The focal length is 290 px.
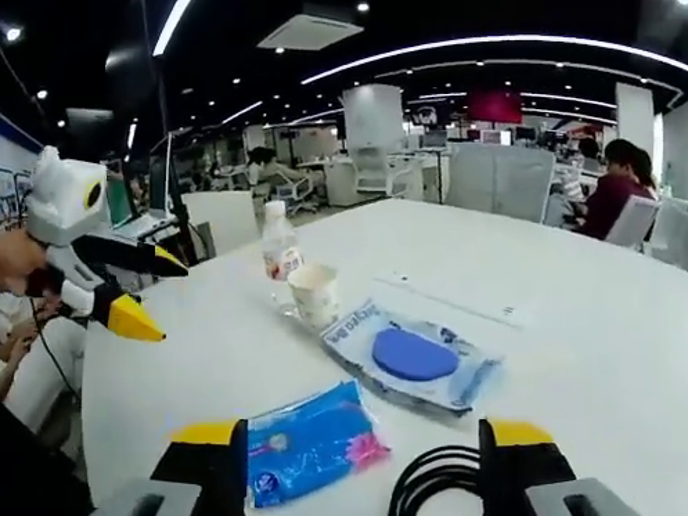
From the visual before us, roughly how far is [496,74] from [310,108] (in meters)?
3.861

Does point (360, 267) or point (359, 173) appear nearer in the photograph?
point (360, 267)

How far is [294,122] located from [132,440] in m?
6.305

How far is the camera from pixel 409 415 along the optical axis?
0.262 m

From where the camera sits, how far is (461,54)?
3.882m

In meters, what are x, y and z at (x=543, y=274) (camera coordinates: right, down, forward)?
(0.410, 0.023, 0.504)

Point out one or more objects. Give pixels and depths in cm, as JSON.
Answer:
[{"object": "thin white strip", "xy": [458, 300], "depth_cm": 45.2}, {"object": "tissue pack", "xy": [306, 458], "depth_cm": 20.8}, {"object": "packet", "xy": [413, 354], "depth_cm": 33.3}]

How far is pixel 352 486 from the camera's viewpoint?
0.195 metres

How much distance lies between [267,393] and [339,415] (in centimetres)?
12.0

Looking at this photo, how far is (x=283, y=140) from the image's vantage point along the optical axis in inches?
214.02

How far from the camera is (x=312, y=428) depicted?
0.221 m

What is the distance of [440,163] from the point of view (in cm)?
374.6

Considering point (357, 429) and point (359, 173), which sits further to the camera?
point (359, 173)

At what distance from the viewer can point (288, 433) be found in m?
0.215

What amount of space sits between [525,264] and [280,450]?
23.14 inches

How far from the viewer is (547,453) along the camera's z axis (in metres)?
0.053

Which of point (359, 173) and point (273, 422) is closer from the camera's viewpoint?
point (273, 422)

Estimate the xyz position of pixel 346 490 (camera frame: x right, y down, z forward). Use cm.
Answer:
(0.0, 19.6, 19.1)
